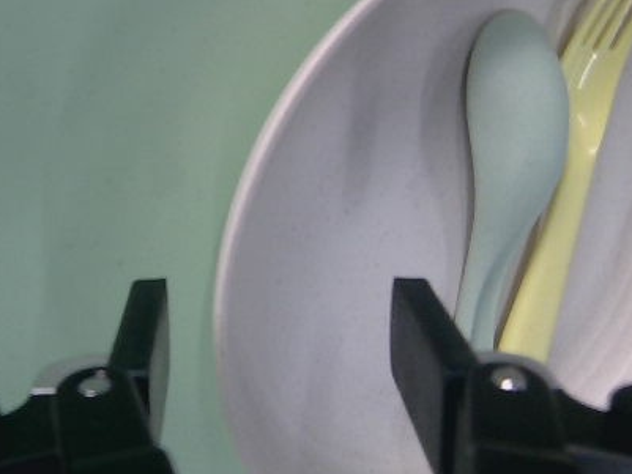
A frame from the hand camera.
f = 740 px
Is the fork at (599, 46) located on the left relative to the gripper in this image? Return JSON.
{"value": false}
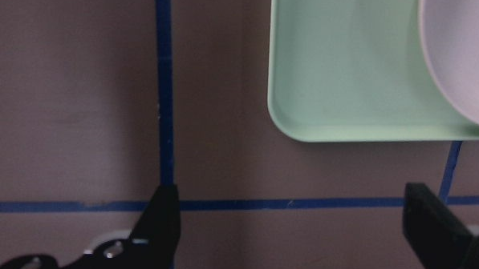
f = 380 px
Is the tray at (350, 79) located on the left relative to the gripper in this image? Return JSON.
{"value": false}
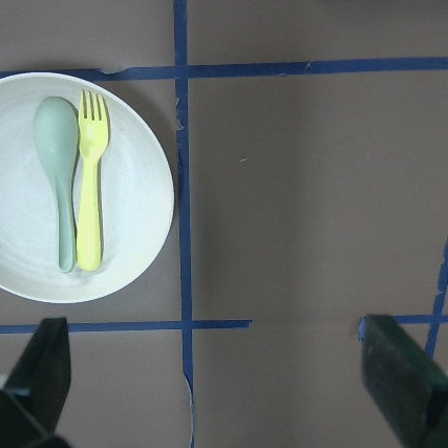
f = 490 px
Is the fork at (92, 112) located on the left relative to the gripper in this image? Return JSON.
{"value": true}
